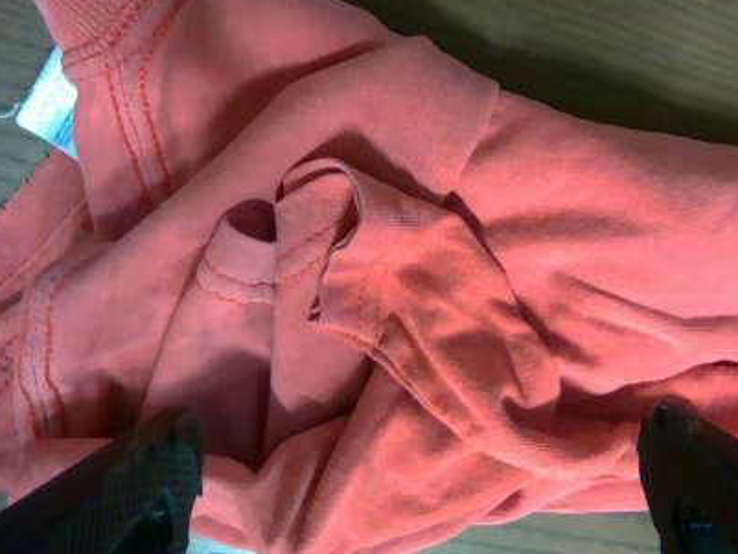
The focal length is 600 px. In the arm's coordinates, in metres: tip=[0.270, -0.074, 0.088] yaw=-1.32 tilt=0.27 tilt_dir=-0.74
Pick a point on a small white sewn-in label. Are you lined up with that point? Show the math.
Small white sewn-in label: pixel (46, 109)
Going straight down, the gripper lands at: (360, 277)
Offset right in the image ≈ -0.078 m
Offset up in the image ≈ 0.042 m
Image right, in the arm's axes = (cos(yaw), sin(yaw)) = (cos(-1.32), sin(-1.32)) = (0.248, -0.969)
Image up, in the arm's axes = (-sin(yaw), cos(yaw)) = (0.969, 0.248)
Move = offset right × image right + offset up × image up = -0.078 × (0.248, -0.969) + 0.042 × (0.969, 0.248) = (0.021, 0.086) m
New position = tip + move = (0.270, -0.074) + (0.021, 0.086) = (0.291, 0.012) m
Length of the move = √(0.021² + 0.086²) = 0.089 m
Lined up (within 0.02 m)? 0.089 ≥ 0.02, so no
